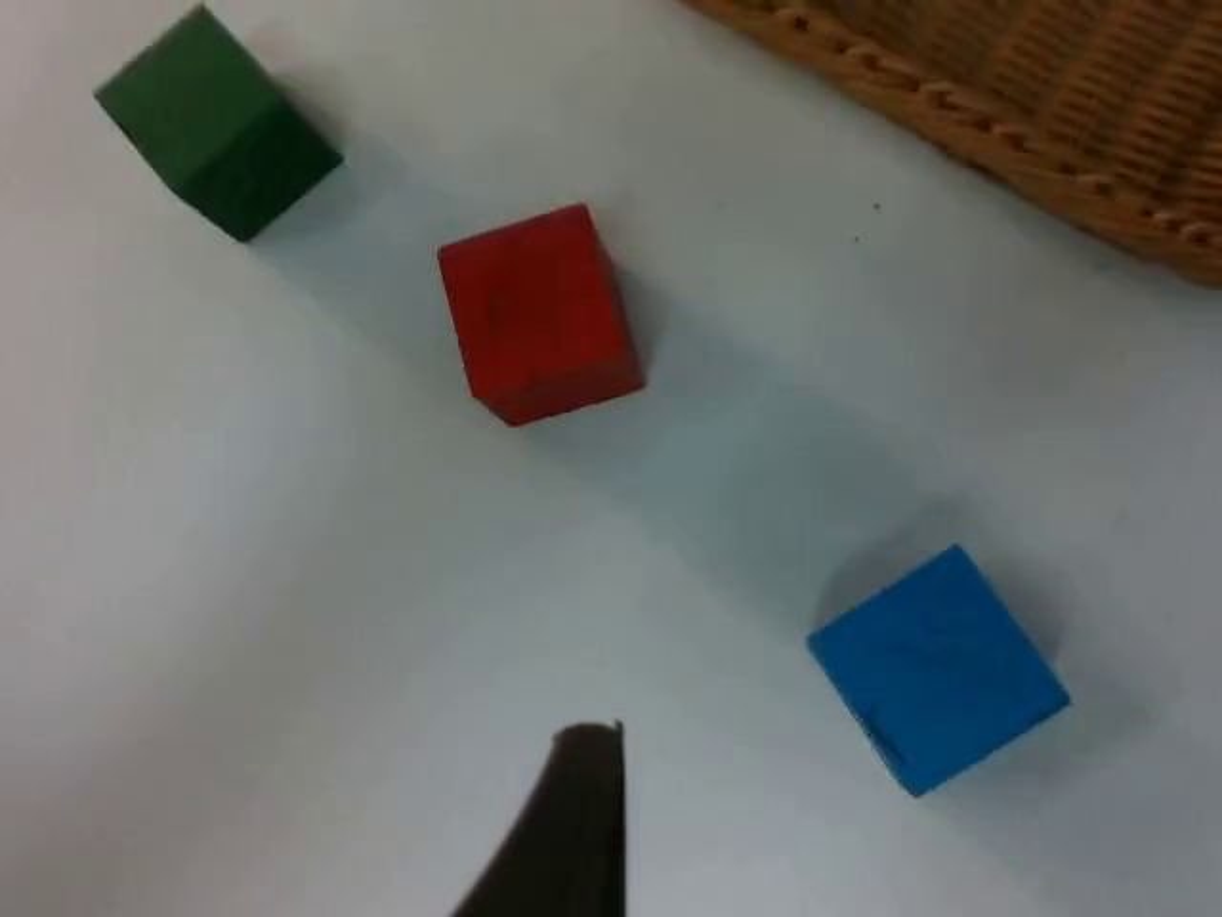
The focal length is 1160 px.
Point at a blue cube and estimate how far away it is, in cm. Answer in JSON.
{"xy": [938, 667], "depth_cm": 30.9}
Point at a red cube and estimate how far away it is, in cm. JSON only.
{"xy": [537, 314], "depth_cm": 34.3}
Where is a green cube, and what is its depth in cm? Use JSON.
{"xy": [218, 121], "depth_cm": 37.2}
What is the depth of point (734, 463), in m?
0.375
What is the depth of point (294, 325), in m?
0.408
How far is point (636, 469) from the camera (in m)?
0.380
